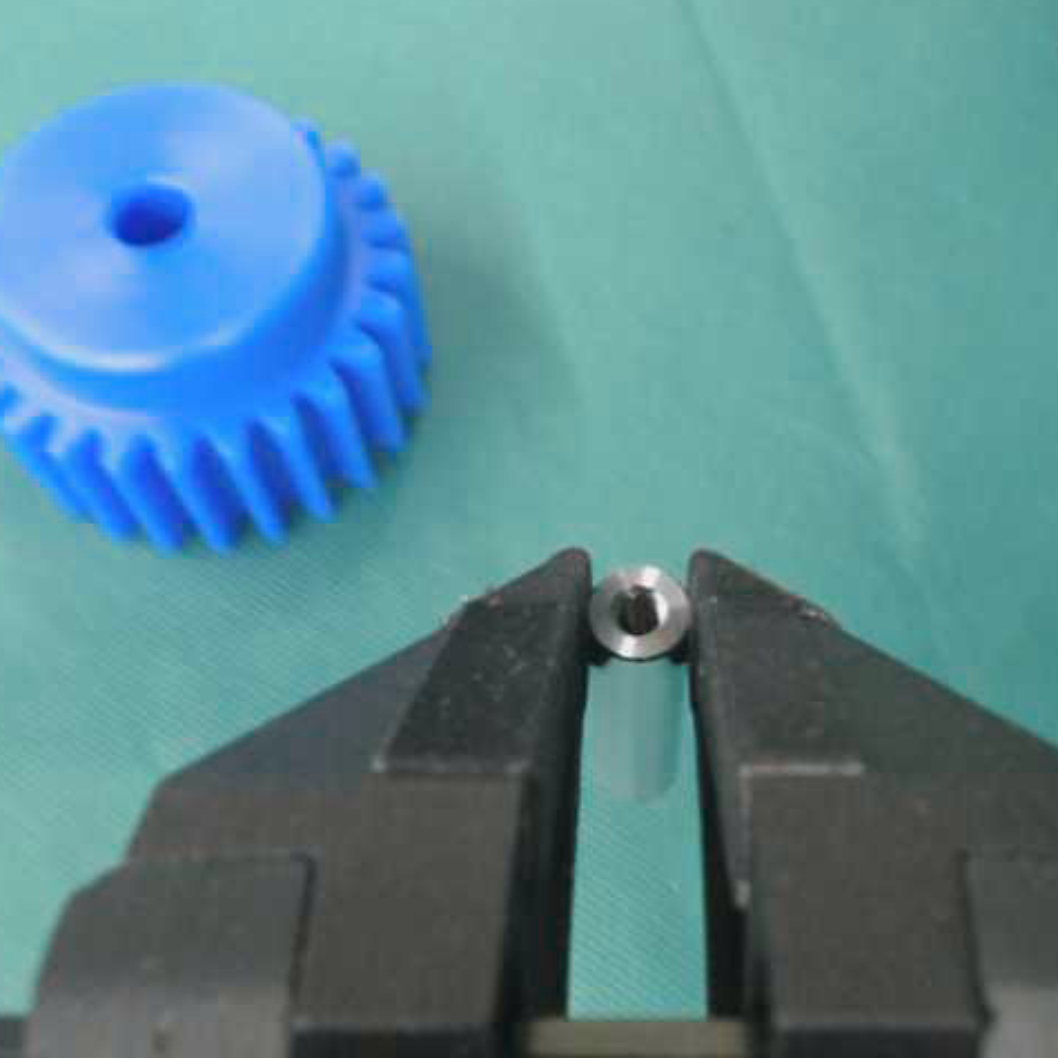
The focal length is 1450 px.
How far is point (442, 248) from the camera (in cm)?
28.8
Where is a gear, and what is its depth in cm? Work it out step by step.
Location: (183, 310)
Edge pixels: (87, 102), (287, 520)
Size in pixels = √((287 − 87)² + (520 − 102)²) = 463 px
Actual size ≈ 7.9 cm
Depth = focal length × actual size ÷ size in pixels = 1450 × 7.9 ÷ 463 = 24.7 cm
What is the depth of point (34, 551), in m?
0.26
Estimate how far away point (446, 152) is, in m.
0.30
